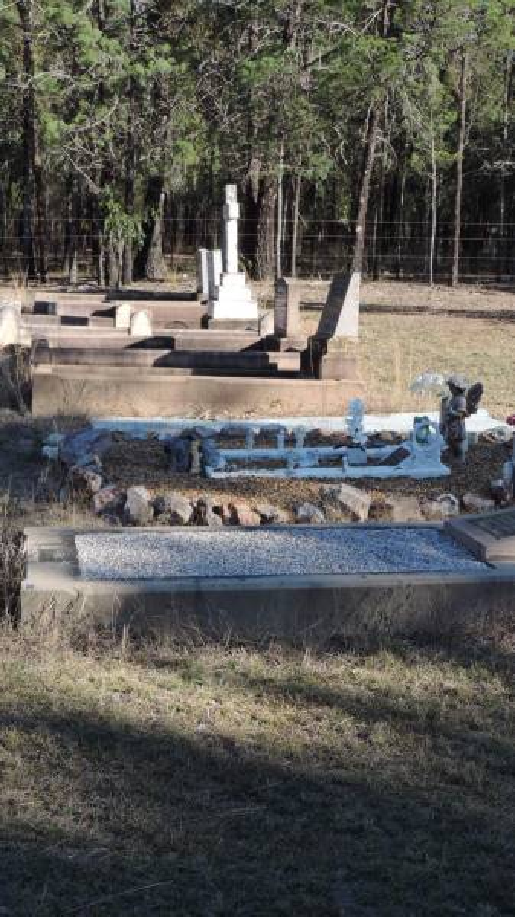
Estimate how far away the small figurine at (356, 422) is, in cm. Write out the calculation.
Endpoints: (354, 398), (359, 447)
Real size ≈ 37.5 cm
Size in pixels = √((359 - 354)² + (447 - 398)²) = 49 px
Focal length ≈ 1190 px
Distance = focal length · real size / size in pixels = 1190 · 37.5 / 49 = 910.7 cm
